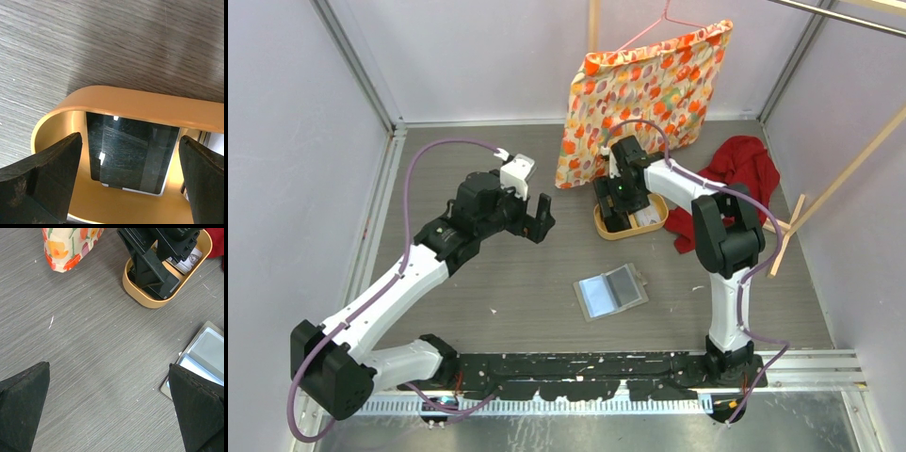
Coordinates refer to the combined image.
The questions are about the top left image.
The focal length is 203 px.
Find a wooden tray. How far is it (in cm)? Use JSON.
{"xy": [147, 102], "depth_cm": 12.0}
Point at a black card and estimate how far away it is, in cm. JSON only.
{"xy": [131, 156], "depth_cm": 16.0}
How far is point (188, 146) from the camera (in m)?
0.12
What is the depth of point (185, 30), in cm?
12.1
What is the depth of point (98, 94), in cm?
12.2
